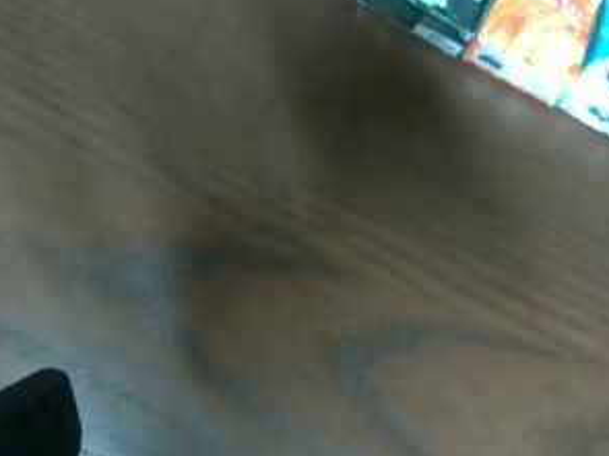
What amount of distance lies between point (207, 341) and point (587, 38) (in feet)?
0.701

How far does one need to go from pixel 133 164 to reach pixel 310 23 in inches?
3.93

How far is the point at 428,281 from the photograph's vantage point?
291 mm

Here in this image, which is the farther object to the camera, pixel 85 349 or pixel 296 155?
pixel 296 155

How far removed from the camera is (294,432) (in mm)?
273

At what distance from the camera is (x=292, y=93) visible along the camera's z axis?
0.295 m

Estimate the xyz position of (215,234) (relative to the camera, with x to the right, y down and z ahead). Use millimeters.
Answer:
(-35, 2, 280)

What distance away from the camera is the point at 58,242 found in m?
0.271

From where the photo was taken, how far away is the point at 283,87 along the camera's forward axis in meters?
0.295

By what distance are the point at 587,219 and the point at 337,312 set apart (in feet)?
0.427

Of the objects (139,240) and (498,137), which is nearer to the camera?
(139,240)

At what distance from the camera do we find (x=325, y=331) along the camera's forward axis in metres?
0.281

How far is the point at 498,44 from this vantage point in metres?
0.290

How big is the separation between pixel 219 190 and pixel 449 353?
0.119 meters

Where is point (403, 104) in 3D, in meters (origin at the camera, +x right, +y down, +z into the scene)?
(0.046, -0.057, 0.303)

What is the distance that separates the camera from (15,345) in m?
0.263

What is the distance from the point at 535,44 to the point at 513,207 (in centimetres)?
7.6

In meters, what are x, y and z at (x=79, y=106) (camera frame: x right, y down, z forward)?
(-0.089, -0.049, 0.280)

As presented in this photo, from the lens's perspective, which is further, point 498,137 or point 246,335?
point 498,137

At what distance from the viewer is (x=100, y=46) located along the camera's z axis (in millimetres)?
285

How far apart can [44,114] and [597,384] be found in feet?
0.863
